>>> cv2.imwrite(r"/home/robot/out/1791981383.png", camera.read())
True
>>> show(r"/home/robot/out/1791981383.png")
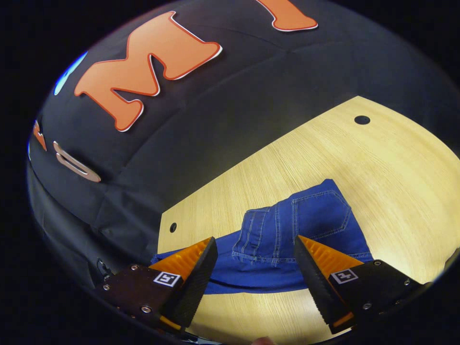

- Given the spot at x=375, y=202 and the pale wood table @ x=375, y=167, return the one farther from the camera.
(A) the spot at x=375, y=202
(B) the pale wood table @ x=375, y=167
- B
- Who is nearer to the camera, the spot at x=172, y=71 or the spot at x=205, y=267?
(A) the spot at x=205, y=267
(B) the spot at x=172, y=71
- A
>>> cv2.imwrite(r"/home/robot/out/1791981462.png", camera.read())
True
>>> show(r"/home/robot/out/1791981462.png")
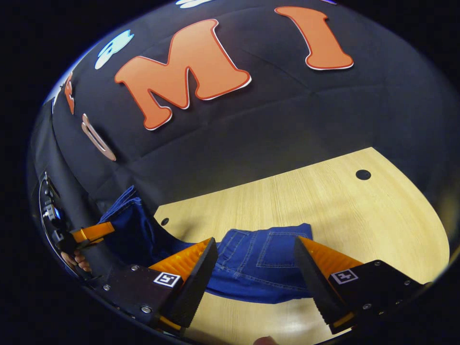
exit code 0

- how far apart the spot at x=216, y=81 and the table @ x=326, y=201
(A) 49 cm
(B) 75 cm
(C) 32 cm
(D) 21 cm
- A
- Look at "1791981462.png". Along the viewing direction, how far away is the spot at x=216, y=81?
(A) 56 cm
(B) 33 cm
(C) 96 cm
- B
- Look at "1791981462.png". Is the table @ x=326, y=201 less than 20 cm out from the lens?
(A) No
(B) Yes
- A
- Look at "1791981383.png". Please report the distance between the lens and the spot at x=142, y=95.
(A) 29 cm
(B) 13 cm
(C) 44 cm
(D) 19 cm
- A
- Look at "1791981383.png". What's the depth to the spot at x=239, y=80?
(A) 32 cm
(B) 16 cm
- A
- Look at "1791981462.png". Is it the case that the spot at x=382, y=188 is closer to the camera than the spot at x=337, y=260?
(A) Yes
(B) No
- B
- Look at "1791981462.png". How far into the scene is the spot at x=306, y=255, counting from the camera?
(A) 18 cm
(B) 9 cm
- B
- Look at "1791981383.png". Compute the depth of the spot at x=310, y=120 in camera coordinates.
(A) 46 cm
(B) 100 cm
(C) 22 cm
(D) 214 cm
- A
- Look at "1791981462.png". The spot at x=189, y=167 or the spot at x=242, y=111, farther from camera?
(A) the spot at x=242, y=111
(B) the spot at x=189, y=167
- B
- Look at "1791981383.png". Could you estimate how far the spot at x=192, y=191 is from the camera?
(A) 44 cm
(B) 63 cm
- B
